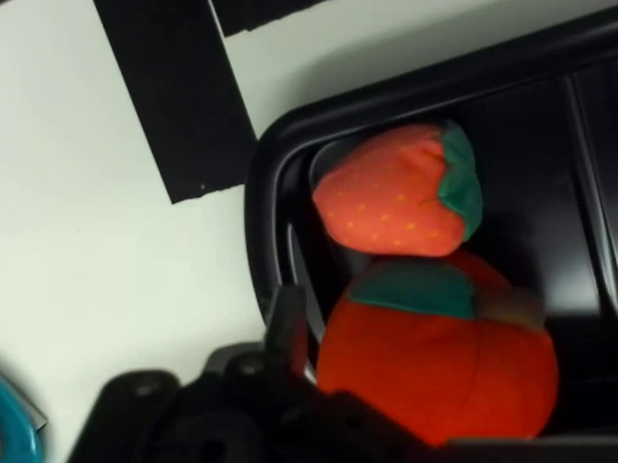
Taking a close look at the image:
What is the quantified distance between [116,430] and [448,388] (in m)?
0.108

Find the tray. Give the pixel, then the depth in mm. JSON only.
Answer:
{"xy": [558, 50], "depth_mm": 180}

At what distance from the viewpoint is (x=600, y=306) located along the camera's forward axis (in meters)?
0.222

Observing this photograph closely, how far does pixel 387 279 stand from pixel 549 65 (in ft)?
0.279

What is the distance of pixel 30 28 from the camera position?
0.271 m

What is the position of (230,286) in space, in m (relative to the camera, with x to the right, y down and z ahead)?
(-0.036, 0.025, 0.279)

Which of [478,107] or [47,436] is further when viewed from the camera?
[47,436]

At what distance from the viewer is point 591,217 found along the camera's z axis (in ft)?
0.703

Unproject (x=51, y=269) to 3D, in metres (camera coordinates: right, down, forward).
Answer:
(-0.128, 0.019, 0.309)

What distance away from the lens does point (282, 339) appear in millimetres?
127

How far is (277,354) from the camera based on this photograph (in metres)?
0.123

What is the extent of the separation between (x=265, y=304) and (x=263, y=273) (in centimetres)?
1.3

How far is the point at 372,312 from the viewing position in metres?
0.193

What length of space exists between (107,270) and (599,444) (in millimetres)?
251

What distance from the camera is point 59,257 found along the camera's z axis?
304 millimetres

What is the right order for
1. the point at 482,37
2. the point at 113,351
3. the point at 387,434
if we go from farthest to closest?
the point at 113,351
the point at 482,37
the point at 387,434

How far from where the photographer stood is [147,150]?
0.271 metres

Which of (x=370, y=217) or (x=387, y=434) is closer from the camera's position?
(x=387, y=434)
